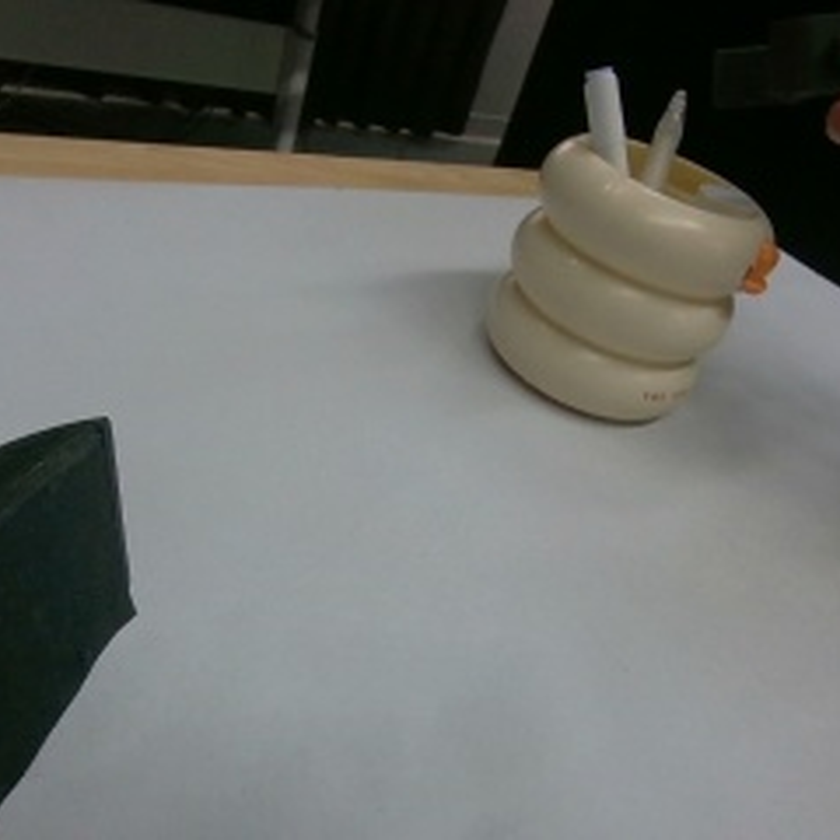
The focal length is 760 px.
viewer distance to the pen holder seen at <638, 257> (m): 0.288
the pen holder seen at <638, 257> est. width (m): 0.095
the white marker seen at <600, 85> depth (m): 0.288
